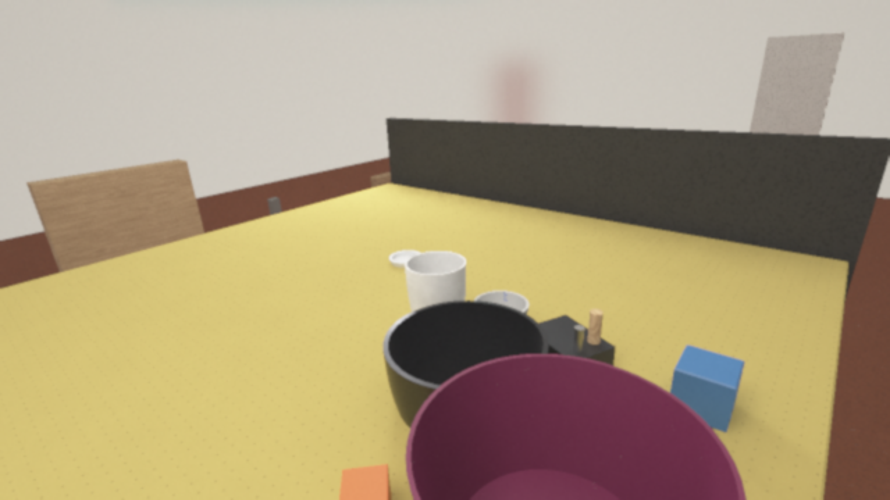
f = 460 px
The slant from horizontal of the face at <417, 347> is 82°.
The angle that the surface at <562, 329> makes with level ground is 0°.
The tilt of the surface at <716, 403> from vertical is 0°.
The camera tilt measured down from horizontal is 21°.
